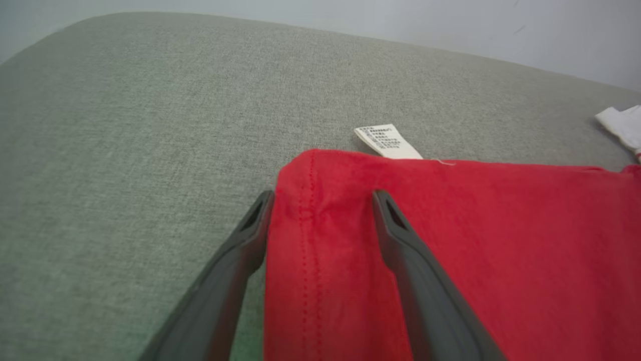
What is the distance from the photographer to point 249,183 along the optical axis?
0.380 feet

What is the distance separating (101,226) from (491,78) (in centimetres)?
29.9

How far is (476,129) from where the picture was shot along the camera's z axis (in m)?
0.160

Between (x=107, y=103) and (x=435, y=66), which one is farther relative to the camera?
(x=435, y=66)

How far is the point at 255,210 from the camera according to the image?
0.297 feet

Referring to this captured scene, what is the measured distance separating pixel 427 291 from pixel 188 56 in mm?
211

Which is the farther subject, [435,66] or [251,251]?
[435,66]

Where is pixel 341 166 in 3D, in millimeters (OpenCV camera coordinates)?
(10, -4, 117)

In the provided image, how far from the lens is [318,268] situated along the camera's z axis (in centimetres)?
9.2

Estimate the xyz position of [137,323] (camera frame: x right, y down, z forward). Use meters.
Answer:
(-0.062, 0.050, 0.080)

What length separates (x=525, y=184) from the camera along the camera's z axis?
129 millimetres

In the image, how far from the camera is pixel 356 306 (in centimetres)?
8.7

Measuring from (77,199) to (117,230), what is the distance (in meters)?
0.028

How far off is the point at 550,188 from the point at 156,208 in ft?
0.648

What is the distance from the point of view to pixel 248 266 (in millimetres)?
76

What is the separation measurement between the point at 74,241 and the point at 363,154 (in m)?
0.129

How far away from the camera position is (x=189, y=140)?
0.421 feet

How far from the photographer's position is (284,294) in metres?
0.086

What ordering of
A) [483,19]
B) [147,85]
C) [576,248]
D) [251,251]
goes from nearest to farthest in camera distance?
[251,251]
[576,248]
[147,85]
[483,19]

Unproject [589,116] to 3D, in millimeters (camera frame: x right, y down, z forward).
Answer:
(231, -51, 197)

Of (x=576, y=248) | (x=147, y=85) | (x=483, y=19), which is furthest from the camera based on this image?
(x=483, y=19)

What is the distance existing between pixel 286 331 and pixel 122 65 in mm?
205

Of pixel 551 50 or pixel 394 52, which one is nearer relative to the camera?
pixel 394 52
